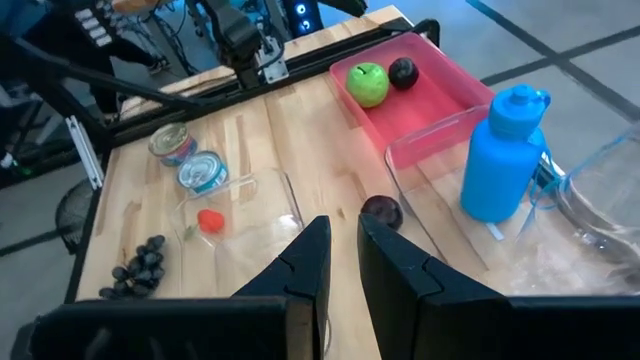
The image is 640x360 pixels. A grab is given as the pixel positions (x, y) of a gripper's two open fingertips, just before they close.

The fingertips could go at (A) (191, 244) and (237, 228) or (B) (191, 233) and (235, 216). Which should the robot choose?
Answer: B

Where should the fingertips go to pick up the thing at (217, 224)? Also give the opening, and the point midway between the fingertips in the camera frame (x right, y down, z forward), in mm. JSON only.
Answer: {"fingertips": [[199, 237], [227, 212]], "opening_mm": 59, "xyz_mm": [-172, 77, 535]}

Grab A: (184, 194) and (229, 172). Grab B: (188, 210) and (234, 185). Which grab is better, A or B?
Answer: A

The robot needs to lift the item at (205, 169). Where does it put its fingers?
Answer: [[185, 192], [224, 161]]

